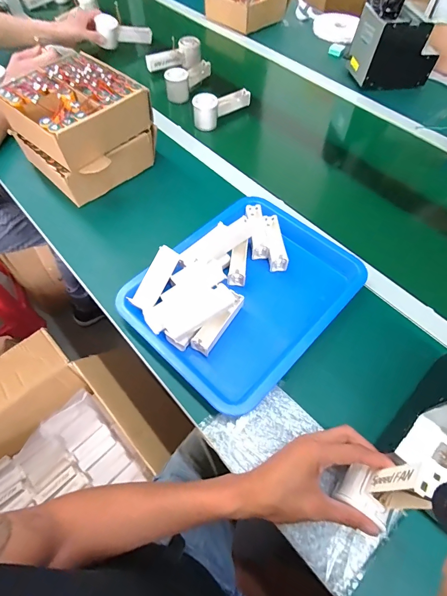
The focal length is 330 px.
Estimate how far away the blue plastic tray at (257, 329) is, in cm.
52.0
